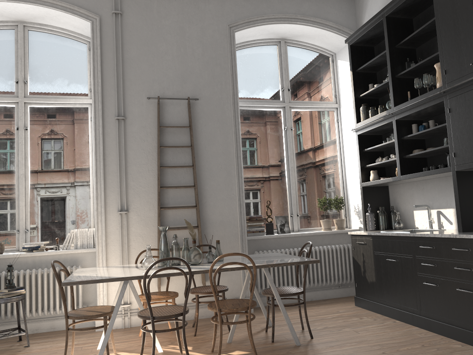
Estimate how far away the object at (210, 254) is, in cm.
409.2
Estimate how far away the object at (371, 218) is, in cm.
532.3
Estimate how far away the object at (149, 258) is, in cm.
381.4
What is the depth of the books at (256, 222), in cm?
574.1
